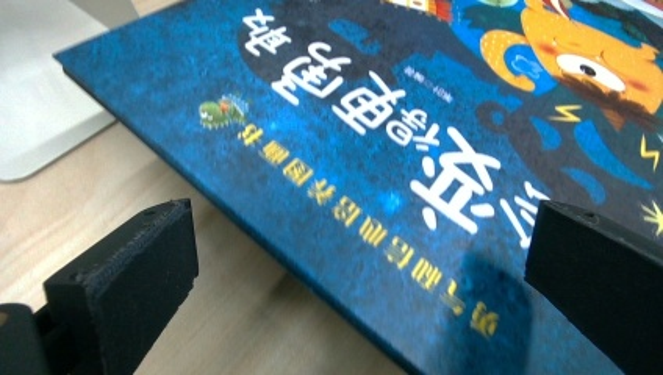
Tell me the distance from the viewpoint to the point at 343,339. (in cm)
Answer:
12.8 centimeters
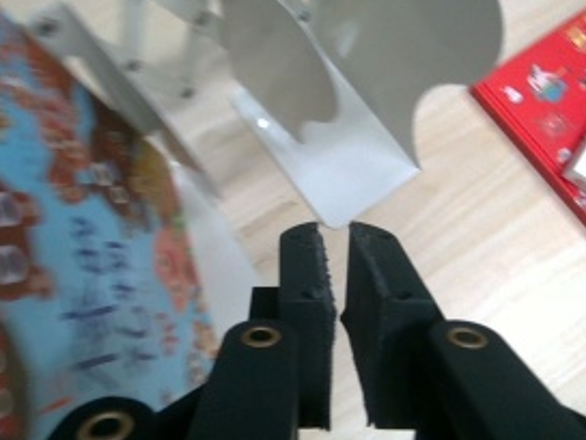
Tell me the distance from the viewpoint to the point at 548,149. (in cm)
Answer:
35.0 centimeters
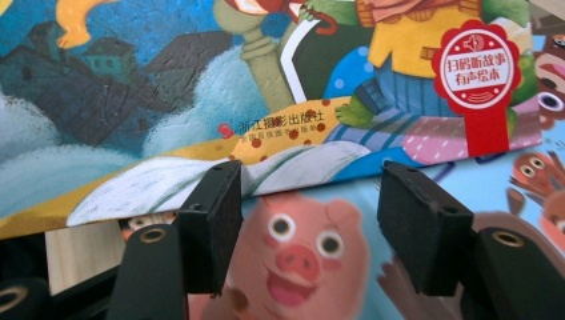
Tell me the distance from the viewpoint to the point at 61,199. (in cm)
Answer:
8.5 centimeters
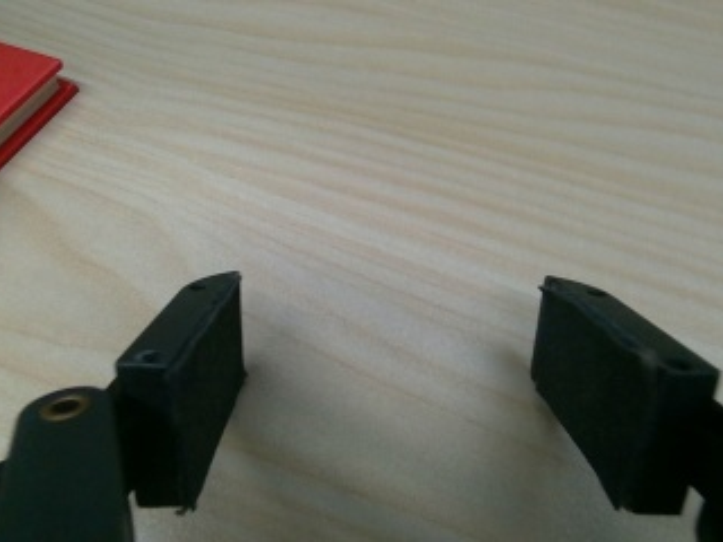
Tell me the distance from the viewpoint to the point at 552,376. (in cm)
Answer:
8.7 centimeters
